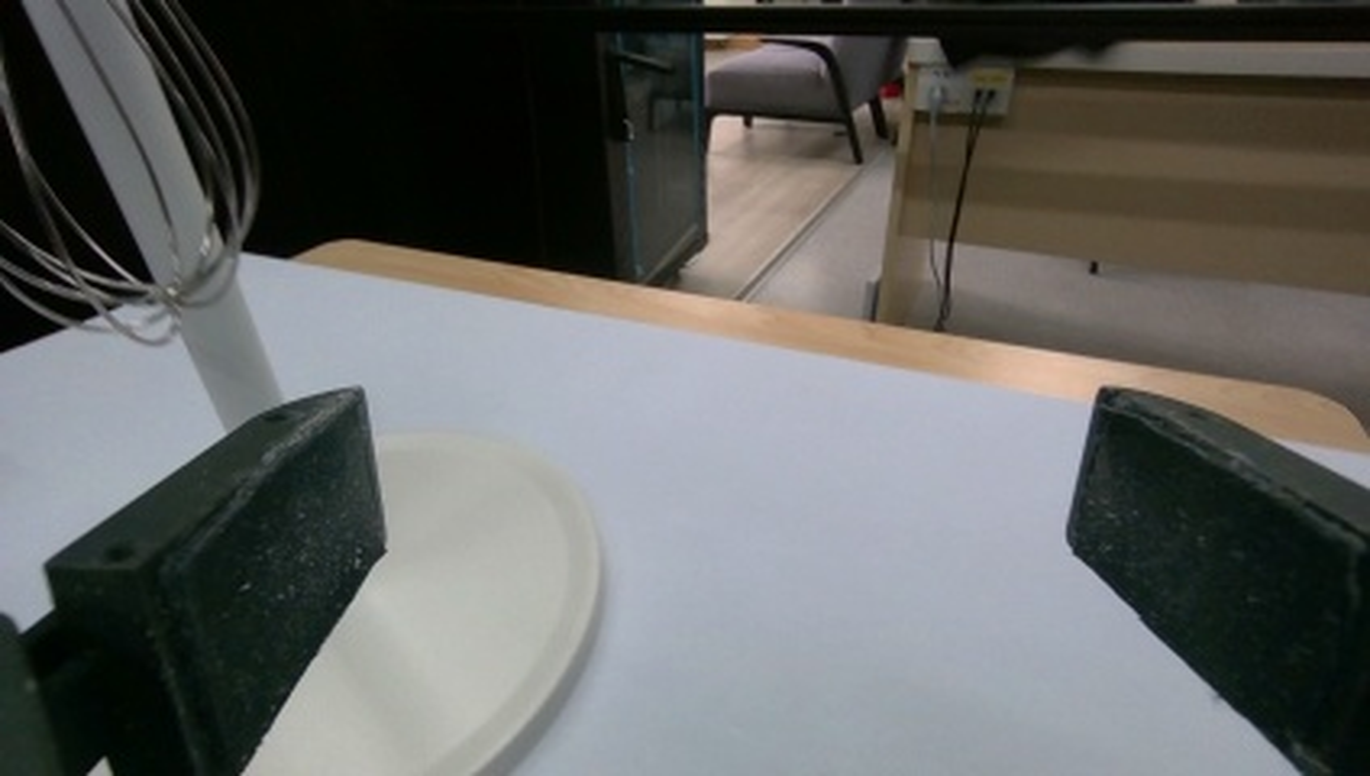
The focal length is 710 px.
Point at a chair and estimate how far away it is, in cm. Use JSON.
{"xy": [809, 82], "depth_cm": 314.1}
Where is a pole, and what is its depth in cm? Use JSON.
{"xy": [227, 347], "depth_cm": 20.9}
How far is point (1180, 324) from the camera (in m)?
1.819
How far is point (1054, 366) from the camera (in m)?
0.443
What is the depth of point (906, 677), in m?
0.241
